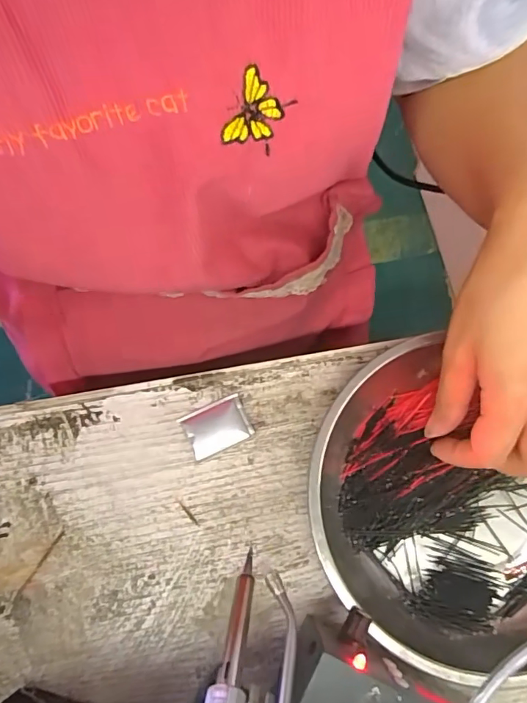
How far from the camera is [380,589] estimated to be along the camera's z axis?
26.0 centimetres

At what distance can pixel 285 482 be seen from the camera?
0.286 metres

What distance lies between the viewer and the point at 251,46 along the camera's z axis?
21.9 cm

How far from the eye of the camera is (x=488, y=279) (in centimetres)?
23.5

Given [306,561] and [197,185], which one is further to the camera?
[306,561]

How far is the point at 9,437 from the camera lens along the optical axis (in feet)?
0.970

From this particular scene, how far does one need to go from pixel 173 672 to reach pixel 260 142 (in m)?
0.287

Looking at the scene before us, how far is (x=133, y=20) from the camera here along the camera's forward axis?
211 millimetres

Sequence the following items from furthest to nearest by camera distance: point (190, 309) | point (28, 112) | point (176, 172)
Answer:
point (190, 309), point (176, 172), point (28, 112)

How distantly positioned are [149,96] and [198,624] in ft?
0.896

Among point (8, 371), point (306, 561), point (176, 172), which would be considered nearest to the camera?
point (176, 172)

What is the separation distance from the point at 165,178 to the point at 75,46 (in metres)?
0.059

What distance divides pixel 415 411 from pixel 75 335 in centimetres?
24.5

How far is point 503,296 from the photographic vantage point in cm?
22.7

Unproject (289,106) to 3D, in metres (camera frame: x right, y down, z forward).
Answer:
(0.012, -0.111, 0.236)

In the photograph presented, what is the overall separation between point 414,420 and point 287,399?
7.9 cm

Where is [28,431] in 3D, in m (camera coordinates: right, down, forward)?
(-0.147, 0.052, 0.297)

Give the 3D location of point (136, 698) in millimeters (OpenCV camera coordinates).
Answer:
(-72, 198, 250)

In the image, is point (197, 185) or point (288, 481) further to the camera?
point (288, 481)

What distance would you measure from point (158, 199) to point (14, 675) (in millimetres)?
276

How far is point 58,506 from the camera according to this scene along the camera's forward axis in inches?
11.21

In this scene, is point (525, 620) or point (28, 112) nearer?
point (28, 112)

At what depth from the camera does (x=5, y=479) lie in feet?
0.948
